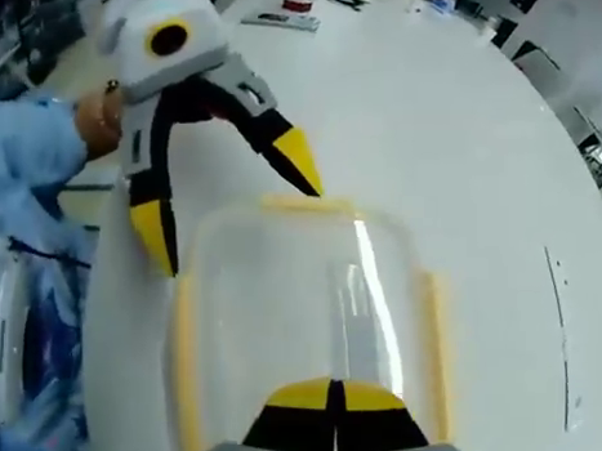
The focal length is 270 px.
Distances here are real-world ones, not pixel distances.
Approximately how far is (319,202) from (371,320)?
0.379 ft

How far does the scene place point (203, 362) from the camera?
0.175m

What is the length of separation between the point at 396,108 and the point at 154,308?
0.382m

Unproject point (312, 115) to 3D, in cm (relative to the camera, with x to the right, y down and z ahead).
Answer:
(1.1, -13.5, 31.3)

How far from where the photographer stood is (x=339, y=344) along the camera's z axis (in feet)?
0.637

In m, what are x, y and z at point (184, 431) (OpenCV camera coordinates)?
(-0.094, 0.147, 0.146)

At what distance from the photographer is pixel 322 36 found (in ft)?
1.475

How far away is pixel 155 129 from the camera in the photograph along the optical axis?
15.4 cm

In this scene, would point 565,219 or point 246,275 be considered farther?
point 565,219

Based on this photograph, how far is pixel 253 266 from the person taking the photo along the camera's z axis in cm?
21.6

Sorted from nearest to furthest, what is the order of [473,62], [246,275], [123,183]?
1. [246,275]
2. [123,183]
3. [473,62]

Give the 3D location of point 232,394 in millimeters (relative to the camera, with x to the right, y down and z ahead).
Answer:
(-54, 121, 166)

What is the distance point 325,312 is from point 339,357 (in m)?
0.038

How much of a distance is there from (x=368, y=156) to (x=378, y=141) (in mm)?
35

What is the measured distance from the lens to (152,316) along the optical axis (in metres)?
0.185

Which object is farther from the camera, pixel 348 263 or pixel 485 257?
pixel 485 257

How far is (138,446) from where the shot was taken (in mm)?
131

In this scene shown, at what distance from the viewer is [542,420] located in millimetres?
163

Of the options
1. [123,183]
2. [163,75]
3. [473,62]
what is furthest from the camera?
[473,62]

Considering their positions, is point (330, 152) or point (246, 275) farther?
point (330, 152)

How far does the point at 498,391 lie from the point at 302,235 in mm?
257

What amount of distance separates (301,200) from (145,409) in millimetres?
227

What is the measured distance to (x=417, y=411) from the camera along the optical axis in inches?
6.77
